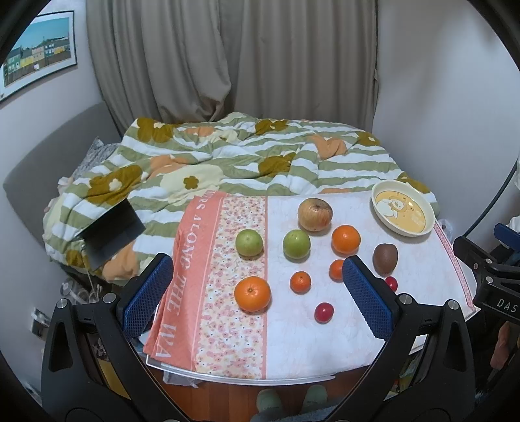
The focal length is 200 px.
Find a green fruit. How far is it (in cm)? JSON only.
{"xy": [296, 241], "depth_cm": 34.6}
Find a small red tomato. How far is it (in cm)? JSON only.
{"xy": [324, 312], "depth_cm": 26.5}
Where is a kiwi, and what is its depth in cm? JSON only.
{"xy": [385, 252], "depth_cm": 31.7}
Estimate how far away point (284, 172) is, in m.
0.835
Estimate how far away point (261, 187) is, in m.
0.819
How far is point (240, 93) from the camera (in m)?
1.324
